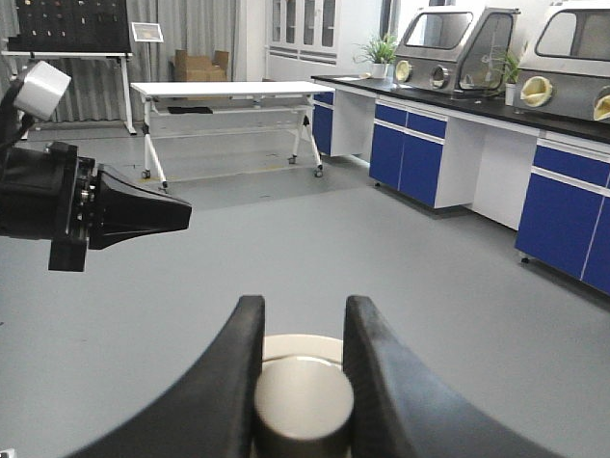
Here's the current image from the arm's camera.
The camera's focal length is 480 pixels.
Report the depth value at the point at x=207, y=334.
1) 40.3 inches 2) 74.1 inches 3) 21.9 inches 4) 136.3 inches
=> 2)
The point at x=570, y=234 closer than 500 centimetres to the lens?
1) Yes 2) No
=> 1)
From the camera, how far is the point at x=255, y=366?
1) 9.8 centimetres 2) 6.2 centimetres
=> 1)
